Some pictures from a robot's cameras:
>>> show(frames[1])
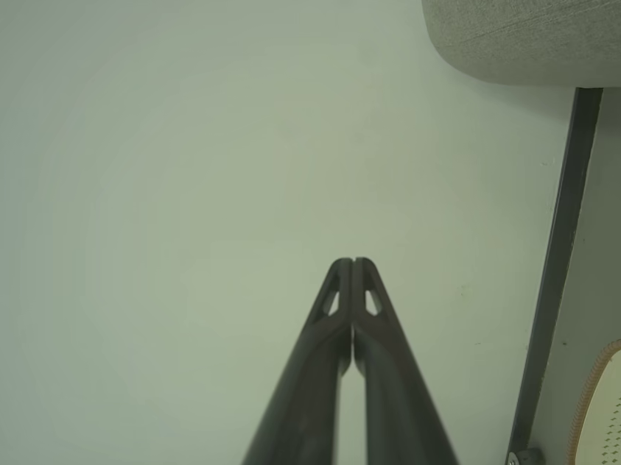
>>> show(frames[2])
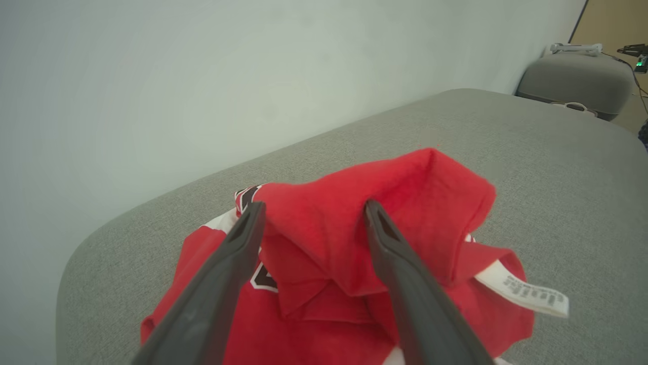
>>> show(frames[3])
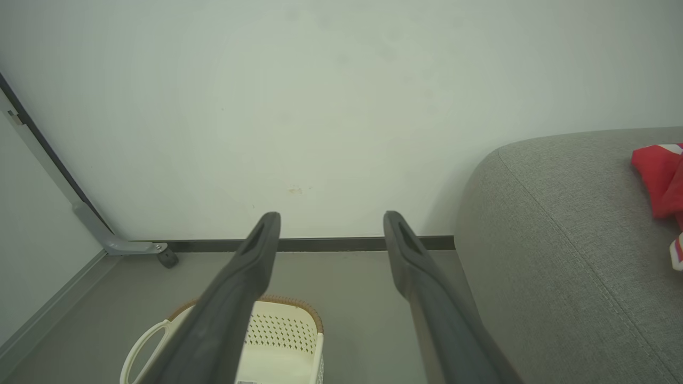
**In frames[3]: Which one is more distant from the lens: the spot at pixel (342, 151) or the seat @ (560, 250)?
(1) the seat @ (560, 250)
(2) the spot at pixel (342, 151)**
(2)

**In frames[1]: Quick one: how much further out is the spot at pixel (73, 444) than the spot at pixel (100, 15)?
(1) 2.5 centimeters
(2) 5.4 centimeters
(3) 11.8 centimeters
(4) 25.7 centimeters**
(4)

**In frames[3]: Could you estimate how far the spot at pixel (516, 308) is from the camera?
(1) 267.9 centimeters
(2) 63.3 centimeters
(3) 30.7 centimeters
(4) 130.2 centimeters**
(3)

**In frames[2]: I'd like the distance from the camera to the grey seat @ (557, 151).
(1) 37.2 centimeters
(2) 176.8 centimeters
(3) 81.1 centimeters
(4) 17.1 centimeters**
(1)

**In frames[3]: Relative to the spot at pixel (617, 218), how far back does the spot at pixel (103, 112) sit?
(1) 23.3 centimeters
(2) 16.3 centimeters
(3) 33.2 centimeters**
(3)

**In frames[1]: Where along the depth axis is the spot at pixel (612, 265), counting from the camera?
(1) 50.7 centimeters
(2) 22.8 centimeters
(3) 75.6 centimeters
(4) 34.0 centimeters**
(1)

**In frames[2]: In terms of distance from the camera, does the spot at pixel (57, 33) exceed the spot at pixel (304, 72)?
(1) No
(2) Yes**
(1)

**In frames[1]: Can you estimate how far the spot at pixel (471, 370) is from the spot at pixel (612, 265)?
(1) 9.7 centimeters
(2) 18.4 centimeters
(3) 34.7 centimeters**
(3)

